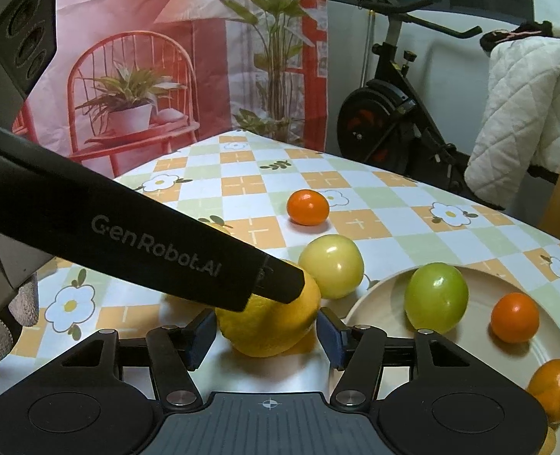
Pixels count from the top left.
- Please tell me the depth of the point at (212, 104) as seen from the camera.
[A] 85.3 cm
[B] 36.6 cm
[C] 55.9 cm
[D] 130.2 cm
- A
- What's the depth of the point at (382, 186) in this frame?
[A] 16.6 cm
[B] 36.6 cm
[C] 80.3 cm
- B
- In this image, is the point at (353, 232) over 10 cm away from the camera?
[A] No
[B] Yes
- B
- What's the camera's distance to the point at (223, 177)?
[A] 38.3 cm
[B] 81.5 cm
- A
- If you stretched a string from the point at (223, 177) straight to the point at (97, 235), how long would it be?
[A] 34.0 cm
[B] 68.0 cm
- A
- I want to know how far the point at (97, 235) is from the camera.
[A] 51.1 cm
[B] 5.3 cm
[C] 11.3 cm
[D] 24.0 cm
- B
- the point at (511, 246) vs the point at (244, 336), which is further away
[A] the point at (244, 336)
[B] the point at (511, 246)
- B
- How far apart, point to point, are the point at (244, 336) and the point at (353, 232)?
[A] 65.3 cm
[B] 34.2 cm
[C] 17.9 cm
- C
